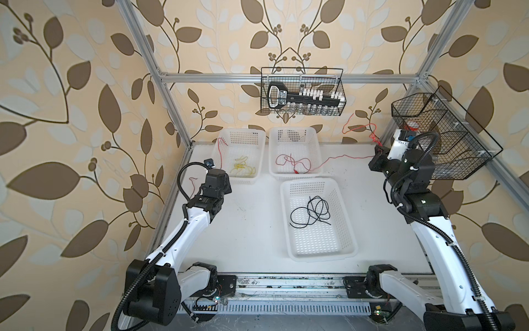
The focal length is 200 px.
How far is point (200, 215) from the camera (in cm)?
54.8
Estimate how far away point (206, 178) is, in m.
0.630
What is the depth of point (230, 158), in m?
1.170
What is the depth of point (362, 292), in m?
0.736
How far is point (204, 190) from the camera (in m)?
0.639
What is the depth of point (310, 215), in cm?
91.4
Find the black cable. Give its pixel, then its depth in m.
(316, 210), 0.933 m
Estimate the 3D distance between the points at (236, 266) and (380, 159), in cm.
83.5
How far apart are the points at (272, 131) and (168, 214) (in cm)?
67.6
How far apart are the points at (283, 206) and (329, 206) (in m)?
0.230
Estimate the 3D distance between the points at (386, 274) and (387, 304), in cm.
18.6
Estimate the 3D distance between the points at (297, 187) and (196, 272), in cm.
53.5
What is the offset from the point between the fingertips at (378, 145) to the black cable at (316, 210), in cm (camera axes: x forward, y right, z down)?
24.5, -15.5, 27.6
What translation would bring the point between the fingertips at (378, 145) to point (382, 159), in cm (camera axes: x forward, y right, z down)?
-8.8, -3.2, 5.0
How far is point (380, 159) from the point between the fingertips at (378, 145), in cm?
10.8
